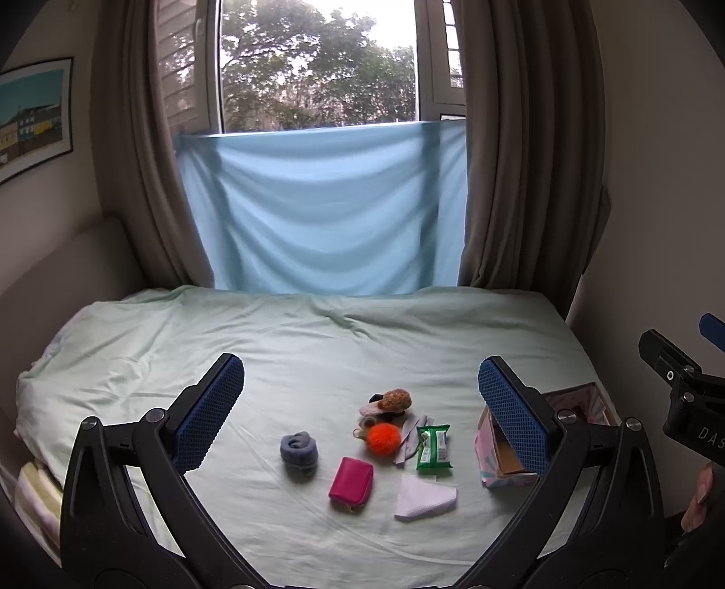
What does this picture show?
It shows a gripper's view of a bedroom, with small objects and an open box on a bed in front of a window.
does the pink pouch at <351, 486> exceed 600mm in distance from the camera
no
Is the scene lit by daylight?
Yes, from the window
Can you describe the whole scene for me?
A bed with a pale green cover sits below a window, with brown curtains on either side and a blue cloth across the lower part of the glass. Several small items lie on the bed, including a pink pouch, a fluffy orange ball and a green packet, with an open box to the right. Dark gripper arms with blue pads reach in from the bottom of the view.
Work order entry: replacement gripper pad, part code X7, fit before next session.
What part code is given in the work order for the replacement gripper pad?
X7
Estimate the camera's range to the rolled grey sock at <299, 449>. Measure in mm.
Approximately 474mm.
